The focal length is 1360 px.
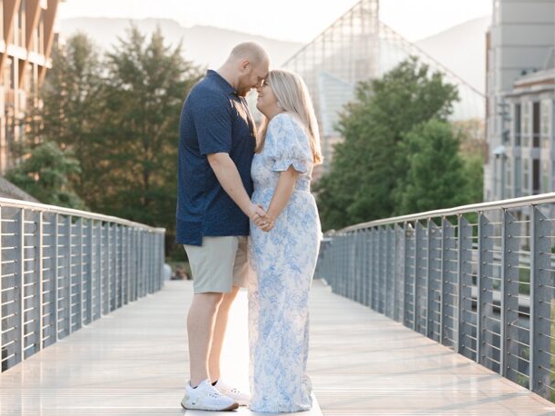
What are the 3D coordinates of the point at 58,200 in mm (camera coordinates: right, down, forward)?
(-7282, -257, 45351)

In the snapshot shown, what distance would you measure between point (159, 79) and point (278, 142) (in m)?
45.5

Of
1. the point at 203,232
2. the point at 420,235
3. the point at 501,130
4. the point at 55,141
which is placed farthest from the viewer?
the point at 501,130

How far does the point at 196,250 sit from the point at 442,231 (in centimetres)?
462

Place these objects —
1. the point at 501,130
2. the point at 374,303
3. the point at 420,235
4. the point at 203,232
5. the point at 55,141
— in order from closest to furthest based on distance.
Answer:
the point at 203,232 → the point at 420,235 → the point at 374,303 → the point at 55,141 → the point at 501,130

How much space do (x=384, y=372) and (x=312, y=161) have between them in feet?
7.75

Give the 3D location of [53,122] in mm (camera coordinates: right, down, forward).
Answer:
(-8322, -3184, 50508)

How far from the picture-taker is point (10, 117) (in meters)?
54.0

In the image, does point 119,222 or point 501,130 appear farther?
point 501,130

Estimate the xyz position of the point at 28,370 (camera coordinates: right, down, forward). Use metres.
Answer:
(-1.69, 1.10, 9.28)

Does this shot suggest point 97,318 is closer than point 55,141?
Yes

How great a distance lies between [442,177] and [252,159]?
181 ft

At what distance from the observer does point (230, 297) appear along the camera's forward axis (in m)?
7.37

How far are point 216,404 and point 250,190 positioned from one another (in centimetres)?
113

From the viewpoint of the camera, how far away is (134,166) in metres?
51.6

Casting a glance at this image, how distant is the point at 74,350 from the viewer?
1085 cm

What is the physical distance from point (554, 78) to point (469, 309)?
173ft

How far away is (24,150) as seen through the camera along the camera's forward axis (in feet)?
163

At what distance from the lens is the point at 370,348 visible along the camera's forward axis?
10.9 metres

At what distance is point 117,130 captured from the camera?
51.2m

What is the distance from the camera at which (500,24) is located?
7093cm

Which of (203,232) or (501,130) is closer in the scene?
(203,232)

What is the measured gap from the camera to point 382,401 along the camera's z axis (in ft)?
24.8
